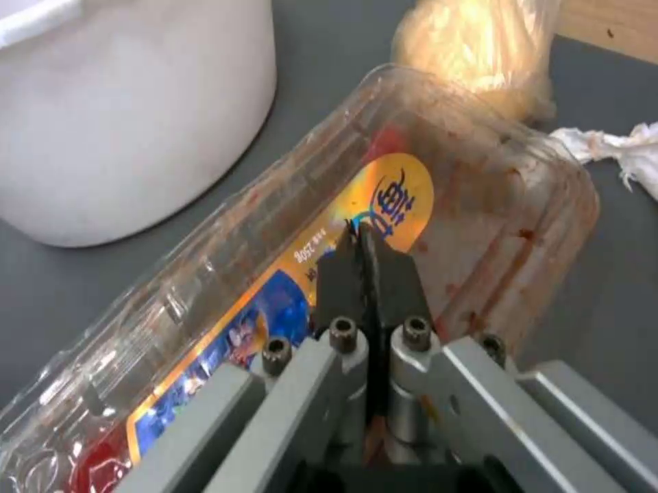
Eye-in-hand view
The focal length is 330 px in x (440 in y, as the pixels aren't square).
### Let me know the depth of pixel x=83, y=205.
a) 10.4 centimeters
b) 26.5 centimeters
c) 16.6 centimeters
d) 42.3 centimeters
c) 16.6 centimeters

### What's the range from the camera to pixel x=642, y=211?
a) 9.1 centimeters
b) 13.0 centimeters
b) 13.0 centimeters

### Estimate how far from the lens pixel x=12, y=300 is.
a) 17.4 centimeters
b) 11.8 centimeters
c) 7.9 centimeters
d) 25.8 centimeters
a) 17.4 centimeters

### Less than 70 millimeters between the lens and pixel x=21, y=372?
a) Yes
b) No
b) No

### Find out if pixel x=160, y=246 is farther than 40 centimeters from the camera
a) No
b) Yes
a) No

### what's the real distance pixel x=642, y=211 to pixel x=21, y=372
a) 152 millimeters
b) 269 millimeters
b) 269 millimeters

